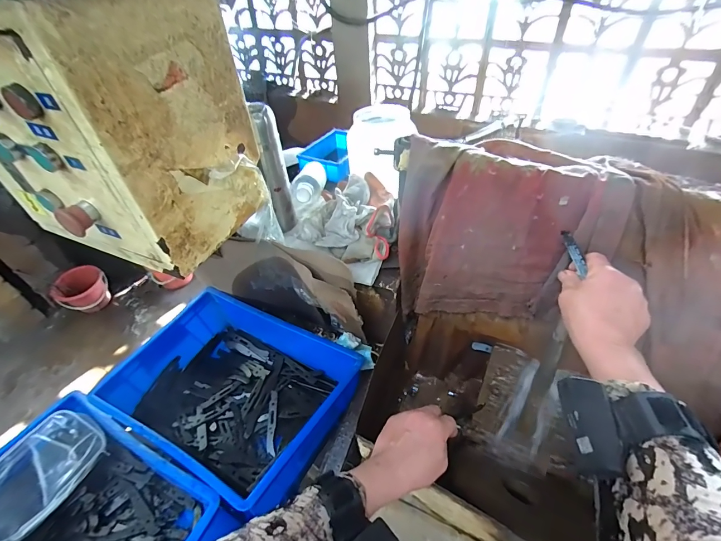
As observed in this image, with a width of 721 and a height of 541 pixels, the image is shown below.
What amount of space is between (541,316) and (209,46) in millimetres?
528

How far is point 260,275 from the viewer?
68.5 cm

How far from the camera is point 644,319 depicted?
0.363 metres

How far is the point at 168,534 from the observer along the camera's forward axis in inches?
22.88

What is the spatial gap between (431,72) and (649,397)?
8.052 feet

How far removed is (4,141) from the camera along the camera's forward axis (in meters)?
0.409

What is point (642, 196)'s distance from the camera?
17.15 inches

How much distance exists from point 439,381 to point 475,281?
31.7cm

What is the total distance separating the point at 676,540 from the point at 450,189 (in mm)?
411

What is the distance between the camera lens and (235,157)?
48.0cm

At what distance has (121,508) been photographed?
0.610 metres

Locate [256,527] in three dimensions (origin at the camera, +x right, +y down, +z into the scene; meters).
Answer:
(-0.095, 0.233, 0.322)

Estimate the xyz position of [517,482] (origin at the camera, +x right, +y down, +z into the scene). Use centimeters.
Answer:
(23.5, 31.8, 53.2)

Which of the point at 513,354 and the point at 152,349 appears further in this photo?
the point at 152,349

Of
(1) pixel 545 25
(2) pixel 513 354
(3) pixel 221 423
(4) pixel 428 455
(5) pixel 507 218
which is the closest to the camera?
(4) pixel 428 455

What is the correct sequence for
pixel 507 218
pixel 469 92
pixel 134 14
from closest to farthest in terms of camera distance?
pixel 134 14 < pixel 507 218 < pixel 469 92

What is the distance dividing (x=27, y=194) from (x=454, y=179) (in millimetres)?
591

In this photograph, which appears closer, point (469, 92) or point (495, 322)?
point (495, 322)

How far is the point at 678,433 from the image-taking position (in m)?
0.258

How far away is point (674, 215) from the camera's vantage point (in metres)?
0.422

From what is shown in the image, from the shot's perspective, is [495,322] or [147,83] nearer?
[147,83]

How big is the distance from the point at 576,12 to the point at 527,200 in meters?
1.974

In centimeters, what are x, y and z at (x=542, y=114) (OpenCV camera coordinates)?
(109.3, -93.7, 212.5)
